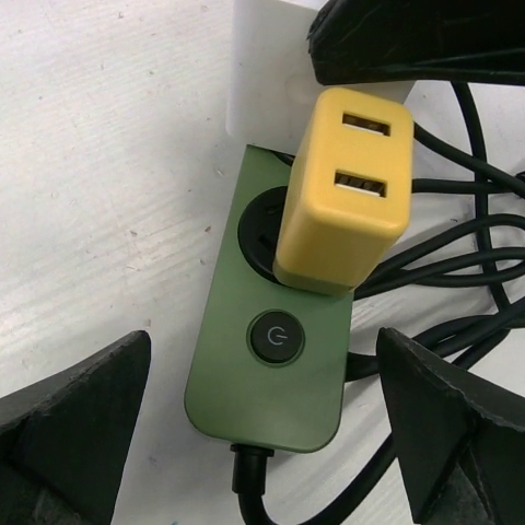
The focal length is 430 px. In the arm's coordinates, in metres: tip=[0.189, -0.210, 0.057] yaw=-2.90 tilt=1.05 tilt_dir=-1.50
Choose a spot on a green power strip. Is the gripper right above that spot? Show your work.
Green power strip: at (265, 387)
Going straight down, the gripper lands at: (264, 336)
Offset right in the picture ≈ -0.006 m
Offset up in the picture ≈ -0.014 m
Picture right, in the arm's axes = (cos(yaw), sin(yaw)) = (cos(-2.90), sin(-2.90)) = (-0.971, -0.239)
Picture up, in the arm's axes = (-sin(yaw), cos(yaw)) = (0.239, -0.971)
Move = offset right · picture right + offset up · picture up = -0.006 · (-0.971, -0.239) + (-0.014) · (0.239, -0.971) = (0.002, 0.015) m
Goal = tip + move = (0.189, -0.210) + (0.002, 0.015) = (0.191, -0.195) m
Distance to move = √(0.002² + 0.015²) = 0.015 m
Lined up (within 0.02 m)? 0.015 < 0.02, so yes
